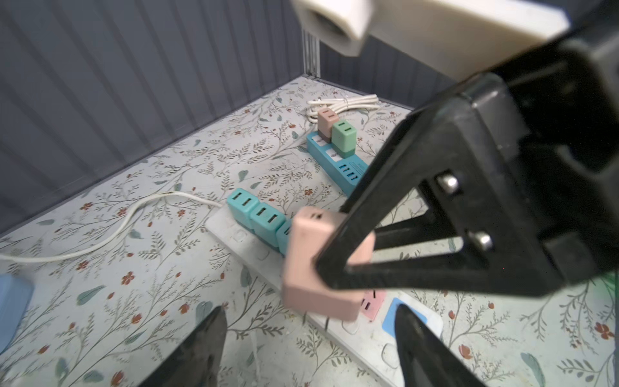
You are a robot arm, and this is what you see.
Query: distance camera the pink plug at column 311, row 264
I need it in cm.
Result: About 10.4 cm
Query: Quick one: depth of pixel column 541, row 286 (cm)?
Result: About 6.8 cm
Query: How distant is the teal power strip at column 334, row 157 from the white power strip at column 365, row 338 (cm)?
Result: About 25.5 cm
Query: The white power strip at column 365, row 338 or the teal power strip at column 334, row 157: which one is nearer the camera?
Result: The white power strip
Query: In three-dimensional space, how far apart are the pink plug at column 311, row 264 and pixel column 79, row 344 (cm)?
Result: About 32.5 cm
